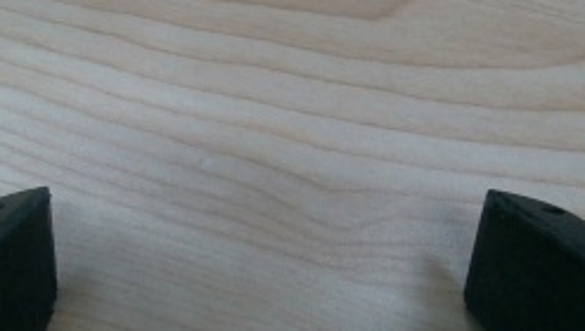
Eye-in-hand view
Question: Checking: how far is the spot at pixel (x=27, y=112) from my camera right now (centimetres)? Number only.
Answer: 11.5

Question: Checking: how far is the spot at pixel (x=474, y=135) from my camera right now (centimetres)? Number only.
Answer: 12.7

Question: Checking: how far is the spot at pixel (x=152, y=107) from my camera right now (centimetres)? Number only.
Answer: 12.0

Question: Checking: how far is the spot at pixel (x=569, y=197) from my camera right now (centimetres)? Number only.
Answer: 12.2

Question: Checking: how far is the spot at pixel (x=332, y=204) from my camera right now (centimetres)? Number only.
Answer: 11.3

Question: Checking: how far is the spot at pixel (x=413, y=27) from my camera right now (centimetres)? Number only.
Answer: 14.3

